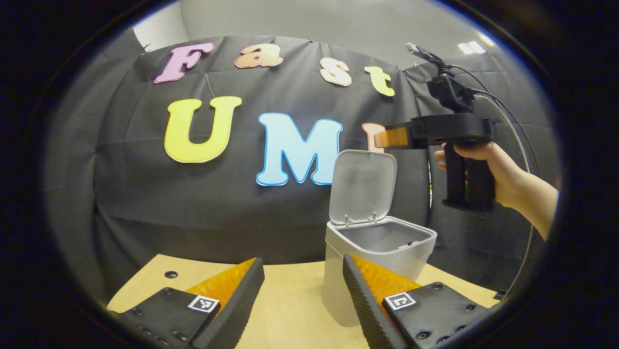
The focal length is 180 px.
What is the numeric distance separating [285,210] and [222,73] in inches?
32.83

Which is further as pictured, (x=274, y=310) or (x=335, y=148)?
(x=335, y=148)

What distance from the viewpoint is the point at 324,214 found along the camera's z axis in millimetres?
743

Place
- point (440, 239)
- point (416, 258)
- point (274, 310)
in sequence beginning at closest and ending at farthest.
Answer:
point (416, 258) → point (274, 310) → point (440, 239)

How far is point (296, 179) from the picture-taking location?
0.73m

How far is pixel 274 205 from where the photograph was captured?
68.0cm

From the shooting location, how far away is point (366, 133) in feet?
2.99

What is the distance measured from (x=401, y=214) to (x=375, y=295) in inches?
39.19

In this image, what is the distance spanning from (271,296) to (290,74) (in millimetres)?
1128

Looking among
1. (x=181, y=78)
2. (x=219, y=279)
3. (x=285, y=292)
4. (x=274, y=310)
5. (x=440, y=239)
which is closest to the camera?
(x=219, y=279)

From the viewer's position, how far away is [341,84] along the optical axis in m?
0.88

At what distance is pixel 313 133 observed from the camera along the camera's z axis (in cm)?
77.5

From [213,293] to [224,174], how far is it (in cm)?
62.8

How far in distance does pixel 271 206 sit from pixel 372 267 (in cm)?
60.2

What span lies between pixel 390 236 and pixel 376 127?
73.4cm

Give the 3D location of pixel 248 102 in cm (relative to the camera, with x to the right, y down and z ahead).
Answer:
(-27.5, -38.3, 70.1)

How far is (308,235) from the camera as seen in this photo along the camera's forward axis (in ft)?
2.34

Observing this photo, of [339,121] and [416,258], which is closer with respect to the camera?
[416,258]

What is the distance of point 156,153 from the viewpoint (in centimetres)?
52.3

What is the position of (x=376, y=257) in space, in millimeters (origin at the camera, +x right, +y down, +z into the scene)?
(120, 162, 256)

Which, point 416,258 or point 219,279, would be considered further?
point 416,258

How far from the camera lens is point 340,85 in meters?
0.88

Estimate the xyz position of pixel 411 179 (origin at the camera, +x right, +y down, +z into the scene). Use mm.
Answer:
(640, 29, 950)
